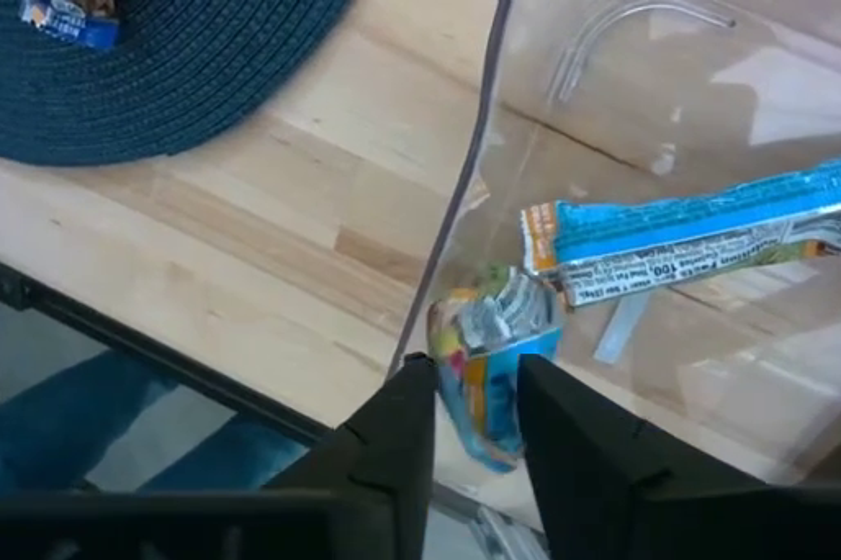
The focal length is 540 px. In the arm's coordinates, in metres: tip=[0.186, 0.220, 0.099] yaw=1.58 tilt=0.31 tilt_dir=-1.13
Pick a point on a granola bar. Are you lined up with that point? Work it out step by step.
Granola bar: at (478, 401)
Going straight down, the gripper lands at: (487, 381)
Error right in the picture ≈ -0.001 m
Error up in the picture ≈ -0.001 m
Picture right, in the arm's axes = (cos(yaw), sin(yaw)) = (cos(1.58), sin(1.58)) = (-0.009, 1.000)
Picture up, in the arm's axes = (-sin(yaw), cos(yaw)) = (-1.000, -0.009)
Move = error right · picture right + error up · picture up = -0.001 · (-0.009, 1.000) + (-0.001) · (-1.000, -0.009) = (0.001, -0.001) m
Target = tip + move = (0.186, 0.220) + (0.001, -0.001) = (0.187, 0.219) m
Distance to move = √(0.001² + (-0.001)²) = 0.001 m
Lined up (within 0.02 m)? 0.001 < 0.02, so yes
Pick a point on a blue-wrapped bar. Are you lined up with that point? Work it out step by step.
Blue-wrapped bar: at (750, 230)
Going straight down, the gripper lands at: (487, 381)
Error right in the picture ≈ 0.062 m
Error up in the picture ≈ 0.010 m
Picture right, in the arm's axes = (cos(yaw), sin(yaw)) = (cos(1.58), sin(1.58)) = (-0.009, 1.000)
Picture up, in the arm's axes = (-sin(yaw), cos(yaw)) = (-1.000, -0.009)
Move = error right · picture right + error up · picture up = 0.062 · (-0.009, 1.000) + 0.010 · (-1.000, -0.009) = (-0.011, 0.062) m
Target = tip + move = (0.186, 0.220) + (-0.011, 0.062) = (0.175, 0.282) m
Distance to move = √((-0.011)² + 0.062²) = 0.063 m
Lined up (within 0.02 m)? 0.063 ≥ 0.02, so no
